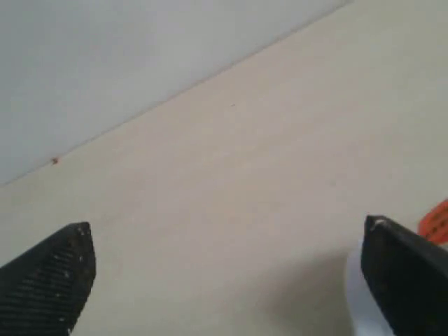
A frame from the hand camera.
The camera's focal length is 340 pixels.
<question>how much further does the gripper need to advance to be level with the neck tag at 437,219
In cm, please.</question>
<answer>6.7</answer>
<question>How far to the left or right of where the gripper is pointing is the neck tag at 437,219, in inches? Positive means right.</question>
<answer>4.6</answer>
